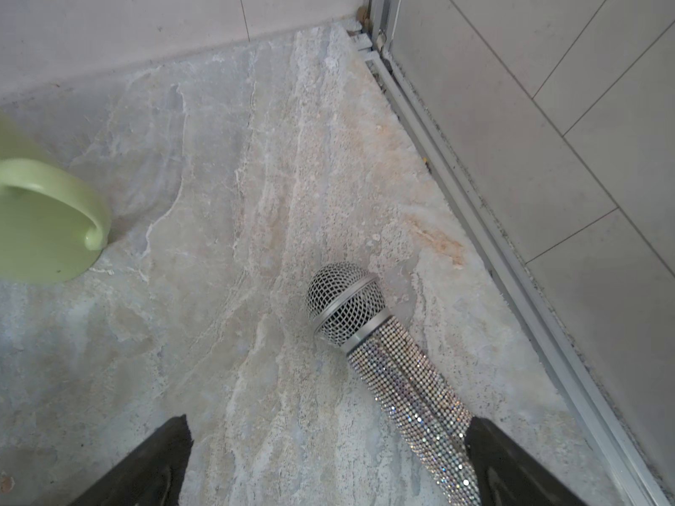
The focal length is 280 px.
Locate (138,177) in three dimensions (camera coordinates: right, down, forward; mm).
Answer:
(-172, -60, 242)

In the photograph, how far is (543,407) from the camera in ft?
0.613

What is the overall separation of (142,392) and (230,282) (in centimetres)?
8.5

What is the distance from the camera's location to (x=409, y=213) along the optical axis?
0.241m

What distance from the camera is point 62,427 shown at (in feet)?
0.544

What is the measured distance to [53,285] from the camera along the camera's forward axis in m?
0.201

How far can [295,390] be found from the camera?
7.15 inches

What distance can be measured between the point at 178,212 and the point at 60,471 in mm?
173

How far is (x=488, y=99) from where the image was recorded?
0.256 meters

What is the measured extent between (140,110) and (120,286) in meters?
0.168

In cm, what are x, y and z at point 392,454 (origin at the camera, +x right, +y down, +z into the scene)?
(3.4, 11.6, 17.0)

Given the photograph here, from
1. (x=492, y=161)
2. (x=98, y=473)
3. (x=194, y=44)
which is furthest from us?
(x=194, y=44)

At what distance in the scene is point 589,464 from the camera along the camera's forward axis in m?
0.176

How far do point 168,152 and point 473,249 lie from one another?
27.3 cm

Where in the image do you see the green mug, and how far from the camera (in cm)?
[1, 210], 13.8 cm

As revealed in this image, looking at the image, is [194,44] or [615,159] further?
[194,44]

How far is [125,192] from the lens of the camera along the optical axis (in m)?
0.235

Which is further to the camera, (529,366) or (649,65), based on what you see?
(529,366)

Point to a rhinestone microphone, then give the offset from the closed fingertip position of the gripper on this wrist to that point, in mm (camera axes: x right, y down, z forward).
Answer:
(391, 364), offset (32, 1, 59)
